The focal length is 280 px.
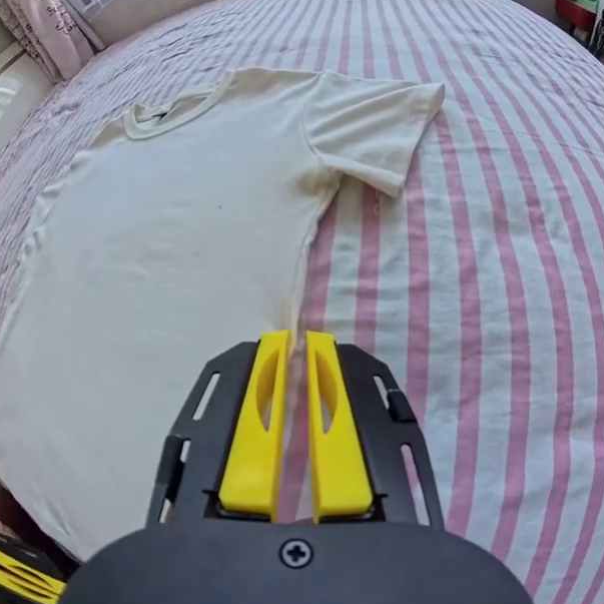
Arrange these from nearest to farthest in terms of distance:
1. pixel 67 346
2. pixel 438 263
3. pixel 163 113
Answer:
1. pixel 438 263
2. pixel 67 346
3. pixel 163 113

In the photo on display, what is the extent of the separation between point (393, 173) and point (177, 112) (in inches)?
17.19

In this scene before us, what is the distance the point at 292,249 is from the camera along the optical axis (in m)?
0.266

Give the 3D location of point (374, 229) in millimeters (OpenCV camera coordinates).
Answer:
(68, -69, 260)

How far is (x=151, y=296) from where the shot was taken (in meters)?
0.289

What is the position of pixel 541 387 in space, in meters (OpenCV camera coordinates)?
(0.195, 0.062, 0.171)

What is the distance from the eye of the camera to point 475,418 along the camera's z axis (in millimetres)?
181

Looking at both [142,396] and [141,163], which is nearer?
[142,396]

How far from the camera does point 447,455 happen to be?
0.574 ft

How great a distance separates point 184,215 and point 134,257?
0.083 metres

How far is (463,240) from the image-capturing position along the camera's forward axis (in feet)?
0.771

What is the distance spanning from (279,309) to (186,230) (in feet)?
0.526

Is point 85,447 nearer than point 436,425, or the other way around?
point 436,425

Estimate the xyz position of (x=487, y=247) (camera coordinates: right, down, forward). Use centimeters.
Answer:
(17.0, -5.4, 22.7)

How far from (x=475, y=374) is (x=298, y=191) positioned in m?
0.241

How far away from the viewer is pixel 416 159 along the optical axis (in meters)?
0.282

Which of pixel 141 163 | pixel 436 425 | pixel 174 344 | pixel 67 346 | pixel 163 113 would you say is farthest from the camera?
pixel 163 113

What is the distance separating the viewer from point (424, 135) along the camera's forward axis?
294mm

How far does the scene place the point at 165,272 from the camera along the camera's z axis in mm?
296

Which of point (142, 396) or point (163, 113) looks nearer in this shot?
point (142, 396)

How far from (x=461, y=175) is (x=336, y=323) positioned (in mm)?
212

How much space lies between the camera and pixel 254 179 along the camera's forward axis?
12.38 inches

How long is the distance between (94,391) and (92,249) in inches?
8.59
